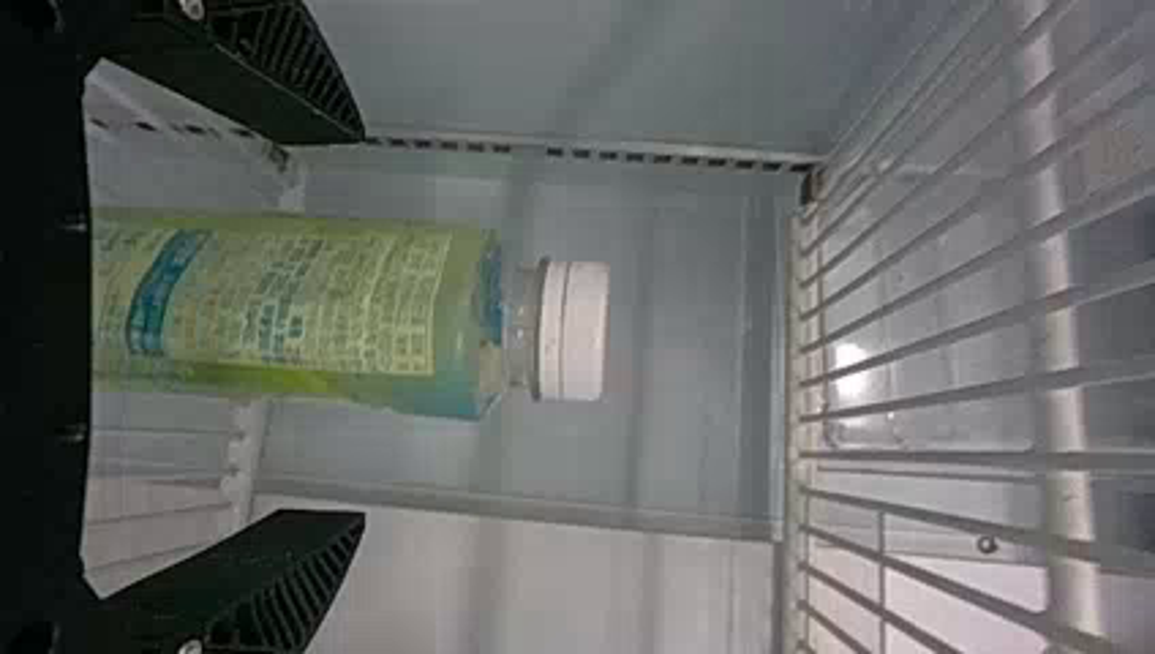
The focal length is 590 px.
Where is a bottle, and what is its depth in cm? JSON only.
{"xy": [371, 312], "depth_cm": 14.7}
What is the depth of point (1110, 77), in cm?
12.2
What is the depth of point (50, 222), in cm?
7.2
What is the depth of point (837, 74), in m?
0.235
